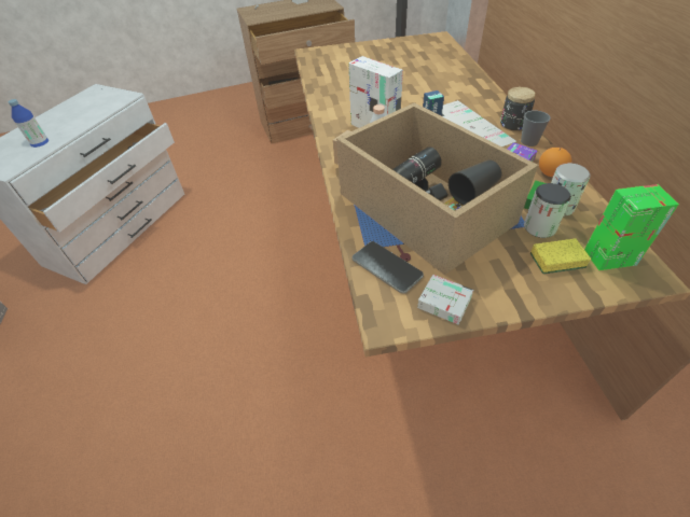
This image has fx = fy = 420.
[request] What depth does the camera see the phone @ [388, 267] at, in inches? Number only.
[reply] 37.4
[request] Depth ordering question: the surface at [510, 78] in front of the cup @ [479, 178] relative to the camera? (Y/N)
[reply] N
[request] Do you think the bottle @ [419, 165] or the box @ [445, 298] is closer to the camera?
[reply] box
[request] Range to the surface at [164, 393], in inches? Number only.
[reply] 61.9
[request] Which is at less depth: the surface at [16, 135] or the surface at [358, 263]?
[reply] surface at [358, 263]
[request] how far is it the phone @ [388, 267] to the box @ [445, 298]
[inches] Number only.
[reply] 6.0
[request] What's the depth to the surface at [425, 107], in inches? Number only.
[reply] 44.1
